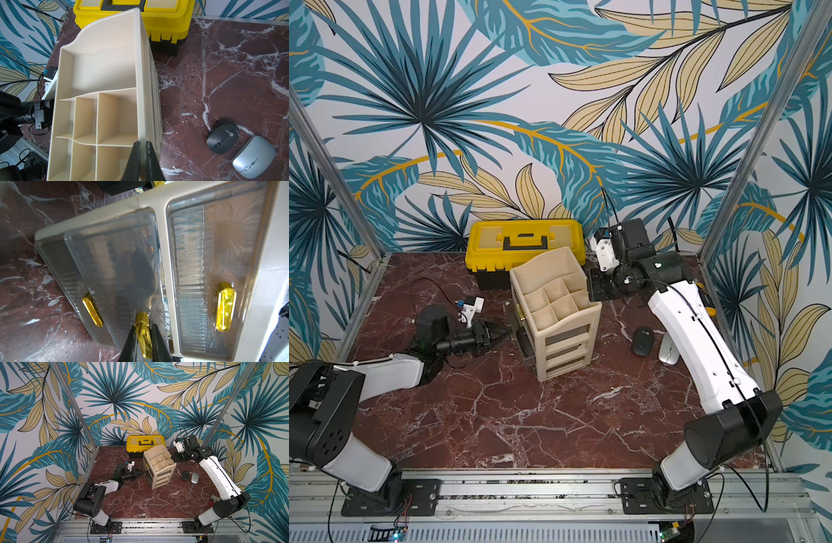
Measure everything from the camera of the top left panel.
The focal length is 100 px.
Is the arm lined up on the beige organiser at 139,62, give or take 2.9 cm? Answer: nope
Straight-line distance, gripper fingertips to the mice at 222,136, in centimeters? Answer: About 31.3 cm.
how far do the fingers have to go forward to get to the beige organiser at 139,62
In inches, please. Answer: 1.5 in along the approach axis.
